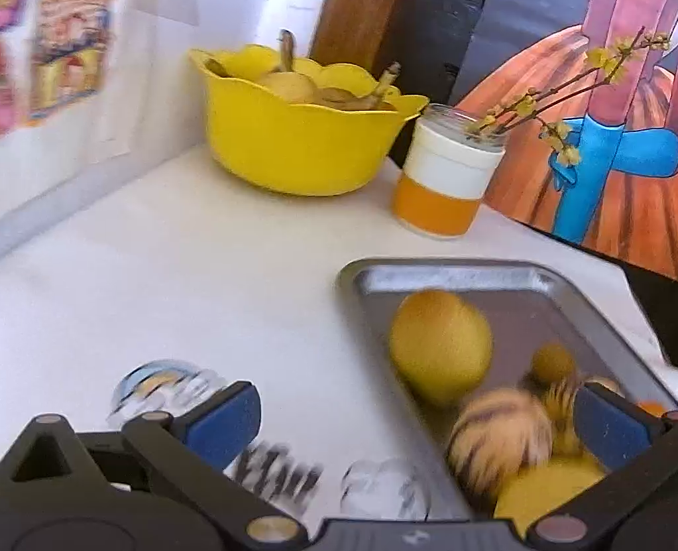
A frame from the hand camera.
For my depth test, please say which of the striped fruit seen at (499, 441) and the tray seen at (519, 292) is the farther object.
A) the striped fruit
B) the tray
B
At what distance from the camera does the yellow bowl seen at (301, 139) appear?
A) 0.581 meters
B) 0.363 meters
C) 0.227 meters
B
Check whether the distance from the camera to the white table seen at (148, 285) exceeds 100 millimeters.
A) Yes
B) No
A
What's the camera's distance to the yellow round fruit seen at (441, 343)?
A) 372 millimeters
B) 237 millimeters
B
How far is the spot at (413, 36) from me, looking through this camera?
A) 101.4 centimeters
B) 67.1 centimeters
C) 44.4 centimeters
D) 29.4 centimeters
B
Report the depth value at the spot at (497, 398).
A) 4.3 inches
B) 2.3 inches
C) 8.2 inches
C
